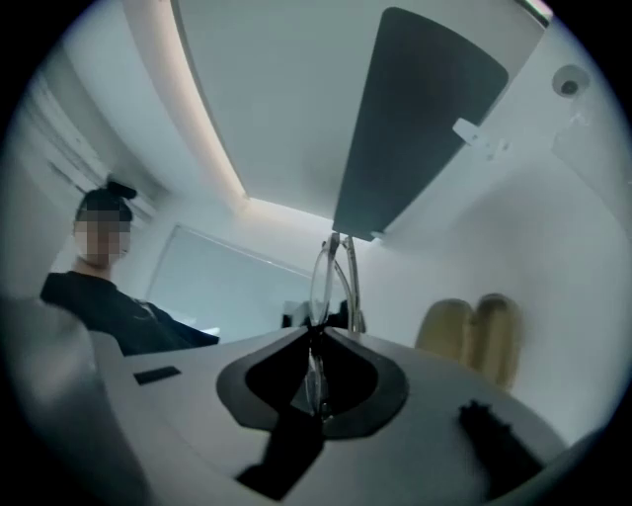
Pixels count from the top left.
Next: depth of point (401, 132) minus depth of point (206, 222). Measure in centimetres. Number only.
-80.3
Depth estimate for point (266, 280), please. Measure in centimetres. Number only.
96.7
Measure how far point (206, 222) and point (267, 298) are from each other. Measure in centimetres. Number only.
81.7
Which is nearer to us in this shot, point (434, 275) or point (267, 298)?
point (434, 275)
